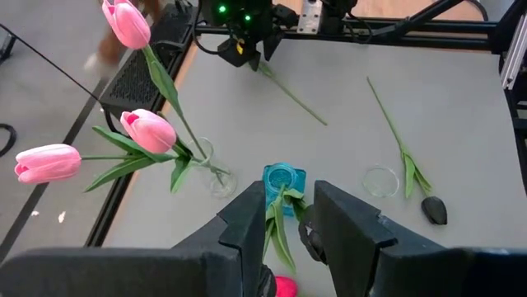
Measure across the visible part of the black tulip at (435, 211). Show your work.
True span ≈ 4.7 cm
Edge pixels: (428, 197), (442, 224)
Span in pixels = √((442 − 428)² + (224 − 197)²) = 30 px
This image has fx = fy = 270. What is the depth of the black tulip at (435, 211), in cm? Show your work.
Depth = focal length × true span / span in pixels = 270 × 4.7 / 30 = 42.3 cm
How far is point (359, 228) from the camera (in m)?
0.066
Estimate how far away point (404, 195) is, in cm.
46.7
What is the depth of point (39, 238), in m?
1.425
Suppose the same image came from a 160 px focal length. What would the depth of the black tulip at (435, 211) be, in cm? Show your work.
Depth = focal length × true span / span in pixels = 160 × 4.7 / 30 = 25.1 cm
